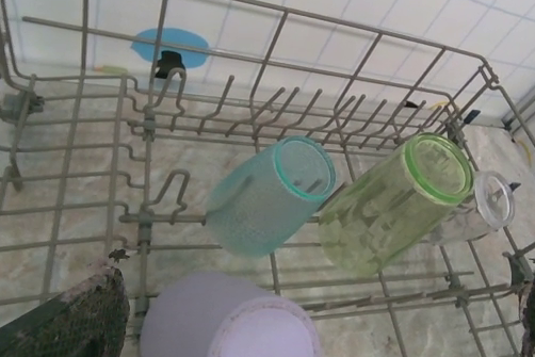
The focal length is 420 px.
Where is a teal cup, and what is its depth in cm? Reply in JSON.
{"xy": [265, 197], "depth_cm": 30.4}
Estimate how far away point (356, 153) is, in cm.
55.8
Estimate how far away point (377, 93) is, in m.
0.663
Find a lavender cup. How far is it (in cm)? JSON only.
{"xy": [228, 346], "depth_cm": 19.5}
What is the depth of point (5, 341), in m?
0.063
